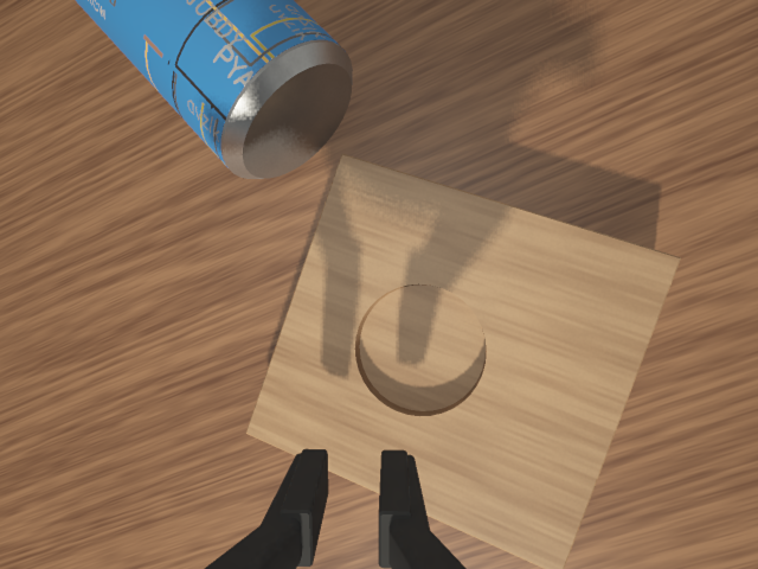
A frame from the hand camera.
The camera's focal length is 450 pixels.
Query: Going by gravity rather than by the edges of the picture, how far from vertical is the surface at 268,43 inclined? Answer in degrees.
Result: 70 deg
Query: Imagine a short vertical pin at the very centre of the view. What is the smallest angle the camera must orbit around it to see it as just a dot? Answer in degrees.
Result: 11 deg
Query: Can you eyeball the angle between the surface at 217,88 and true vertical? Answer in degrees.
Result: 70 deg
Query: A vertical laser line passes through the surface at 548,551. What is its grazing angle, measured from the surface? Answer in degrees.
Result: 90 deg
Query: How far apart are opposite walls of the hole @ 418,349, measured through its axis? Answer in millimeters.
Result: 42 millimeters
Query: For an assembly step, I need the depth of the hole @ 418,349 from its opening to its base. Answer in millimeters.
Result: 7 millimeters
